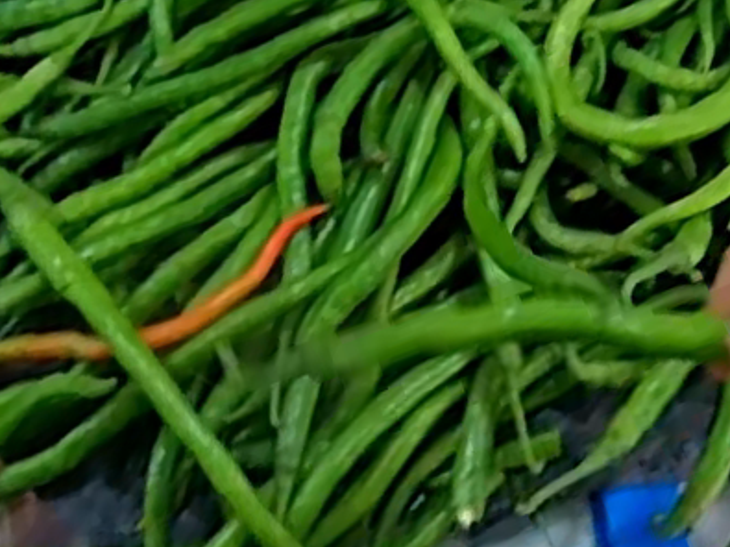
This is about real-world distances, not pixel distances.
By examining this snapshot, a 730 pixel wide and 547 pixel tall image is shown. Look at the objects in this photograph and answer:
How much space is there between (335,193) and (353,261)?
0.047 meters

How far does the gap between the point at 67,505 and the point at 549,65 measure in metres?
0.341

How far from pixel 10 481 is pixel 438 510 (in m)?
0.220

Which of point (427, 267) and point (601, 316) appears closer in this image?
point (601, 316)

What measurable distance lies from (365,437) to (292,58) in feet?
0.672

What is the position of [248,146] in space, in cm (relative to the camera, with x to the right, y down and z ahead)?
(-6.5, -7.1, 61.3)

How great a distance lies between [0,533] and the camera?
2.422ft

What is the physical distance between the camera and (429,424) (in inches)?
22.24

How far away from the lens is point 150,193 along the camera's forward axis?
57.7cm

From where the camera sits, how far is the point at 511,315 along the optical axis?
37.3cm

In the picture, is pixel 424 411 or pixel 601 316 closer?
pixel 601 316

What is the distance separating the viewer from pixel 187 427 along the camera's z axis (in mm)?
525

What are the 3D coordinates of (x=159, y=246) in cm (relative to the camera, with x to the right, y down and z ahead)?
(-11.2, -1.5, 59.9)

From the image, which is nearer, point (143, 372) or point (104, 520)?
point (143, 372)

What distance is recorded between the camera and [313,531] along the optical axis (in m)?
0.543

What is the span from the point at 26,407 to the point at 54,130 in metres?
0.159

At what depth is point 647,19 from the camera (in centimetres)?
57.6

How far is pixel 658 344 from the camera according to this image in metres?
0.362

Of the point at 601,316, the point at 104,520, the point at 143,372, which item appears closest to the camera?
the point at 601,316

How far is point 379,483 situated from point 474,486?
4.9cm

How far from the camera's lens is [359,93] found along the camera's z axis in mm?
585

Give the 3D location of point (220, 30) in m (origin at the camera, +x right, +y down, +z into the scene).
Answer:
(-0.079, -0.134, 0.598)

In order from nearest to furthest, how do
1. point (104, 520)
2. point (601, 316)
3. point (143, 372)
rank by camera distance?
point (601, 316)
point (143, 372)
point (104, 520)
